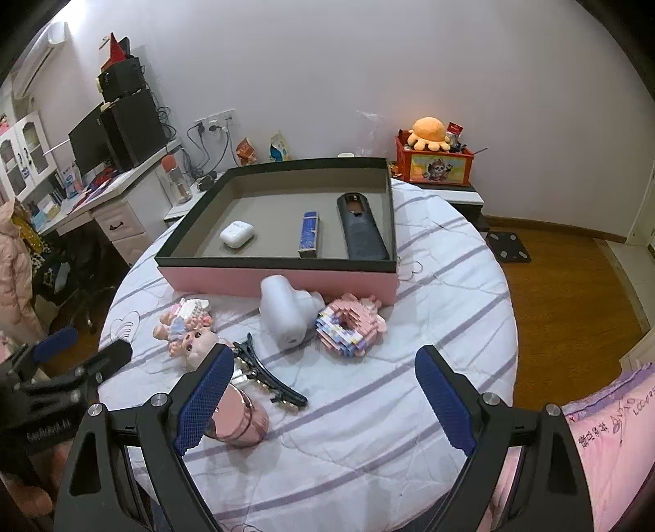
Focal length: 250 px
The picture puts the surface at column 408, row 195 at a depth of 368 mm.
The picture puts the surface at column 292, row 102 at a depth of 953 mm.
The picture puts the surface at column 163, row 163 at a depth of 907 mm.
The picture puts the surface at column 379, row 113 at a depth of 960 mm.
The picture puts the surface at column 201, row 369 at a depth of 87 mm.
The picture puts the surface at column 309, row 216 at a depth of 331 mm.
